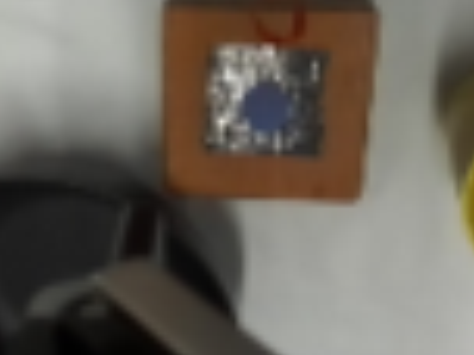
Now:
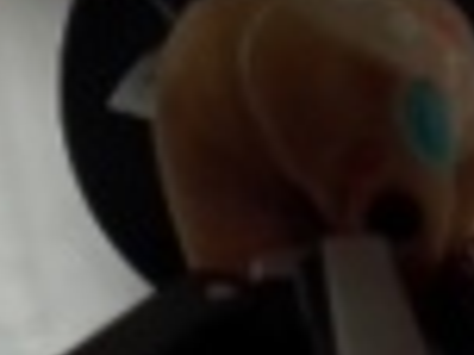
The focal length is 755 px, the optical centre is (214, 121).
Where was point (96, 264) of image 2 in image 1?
out of view
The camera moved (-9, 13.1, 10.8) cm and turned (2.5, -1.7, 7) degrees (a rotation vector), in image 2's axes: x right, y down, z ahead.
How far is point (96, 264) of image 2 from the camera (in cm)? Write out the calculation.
In image 1: out of view, so can't triangulate
Depth ≈ 31.8 cm
